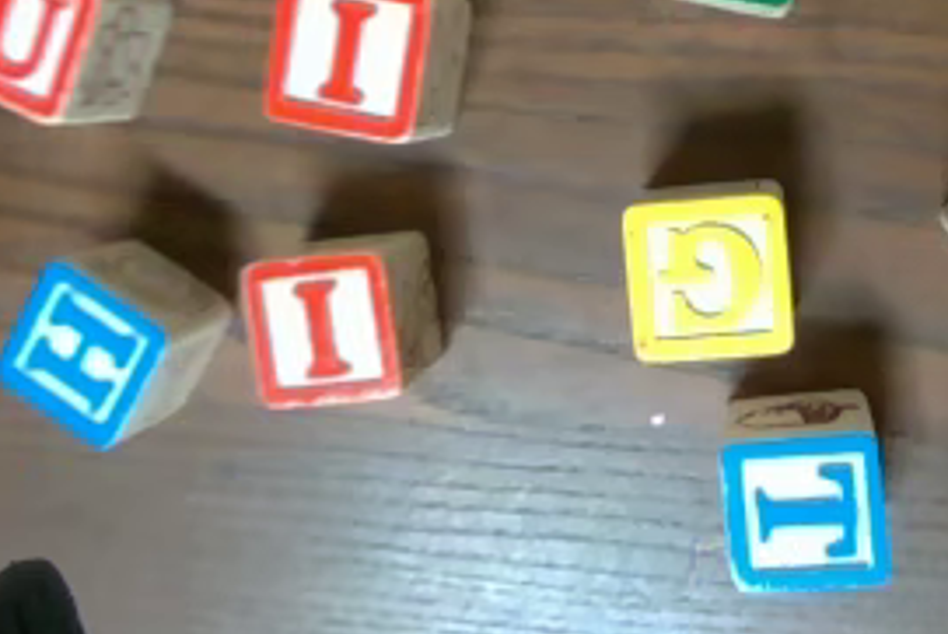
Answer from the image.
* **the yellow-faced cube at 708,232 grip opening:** 3.0 cm.
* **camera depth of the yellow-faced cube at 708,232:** 21.3 cm.
